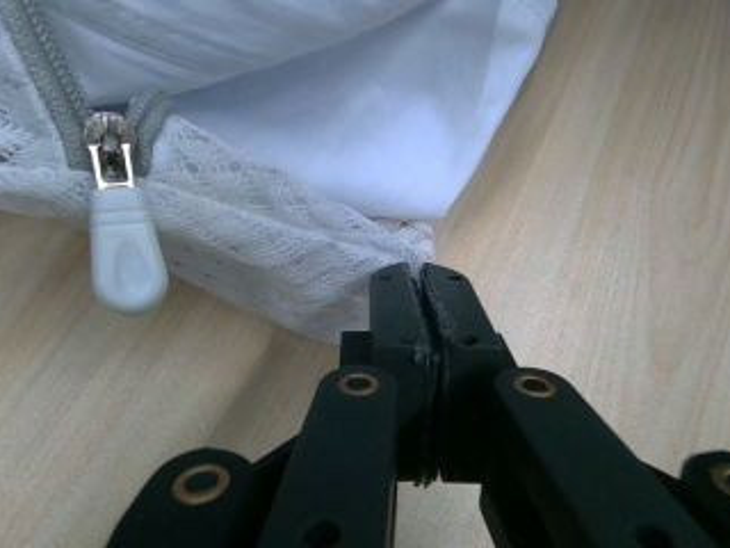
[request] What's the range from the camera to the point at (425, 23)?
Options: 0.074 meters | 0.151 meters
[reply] 0.151 meters
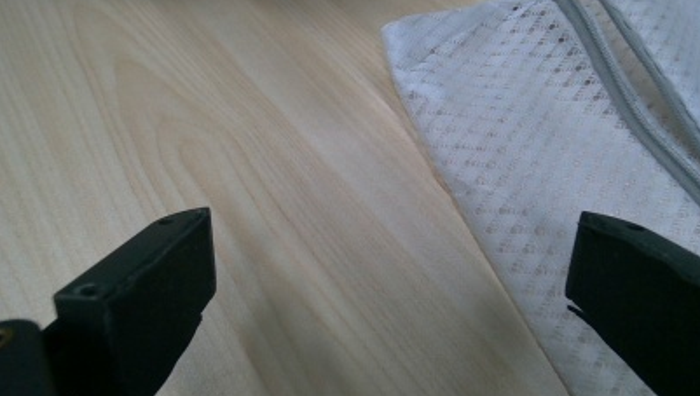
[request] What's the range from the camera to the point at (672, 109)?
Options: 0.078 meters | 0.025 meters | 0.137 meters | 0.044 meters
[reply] 0.137 meters
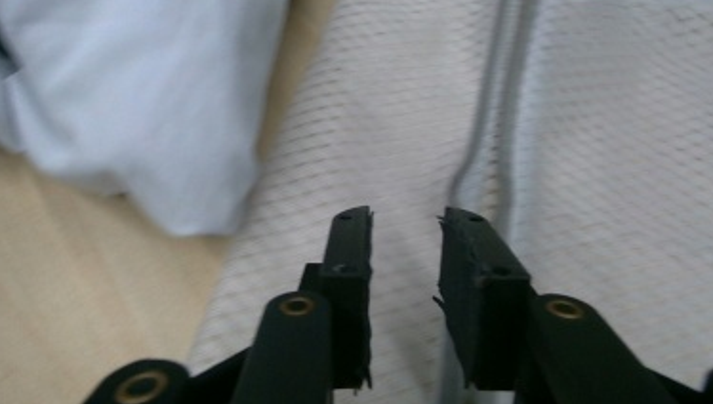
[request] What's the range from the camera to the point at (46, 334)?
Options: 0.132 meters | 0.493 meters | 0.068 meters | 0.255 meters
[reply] 0.132 meters
